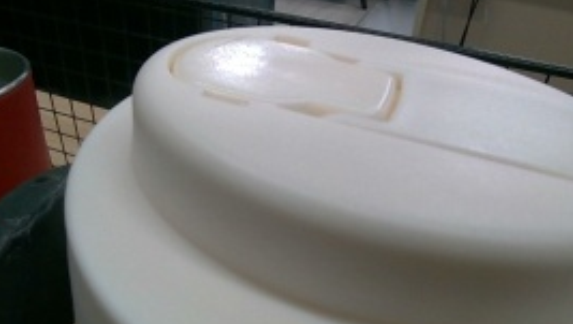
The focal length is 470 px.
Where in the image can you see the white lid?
[400, 179]

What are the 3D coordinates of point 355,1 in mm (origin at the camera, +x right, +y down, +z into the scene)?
(466, -1091, 3112)

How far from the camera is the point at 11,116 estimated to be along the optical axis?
0.154m

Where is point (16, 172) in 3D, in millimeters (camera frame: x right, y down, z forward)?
(-92, 4, 160)

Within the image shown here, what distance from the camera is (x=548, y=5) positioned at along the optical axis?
1.210 m

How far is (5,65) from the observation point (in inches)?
7.25

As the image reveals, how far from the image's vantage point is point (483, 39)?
4.292ft

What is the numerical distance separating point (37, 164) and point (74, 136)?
9.27 inches

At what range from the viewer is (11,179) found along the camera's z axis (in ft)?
0.518

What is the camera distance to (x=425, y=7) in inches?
52.06

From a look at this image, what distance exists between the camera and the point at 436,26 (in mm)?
1340

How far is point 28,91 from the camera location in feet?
0.544
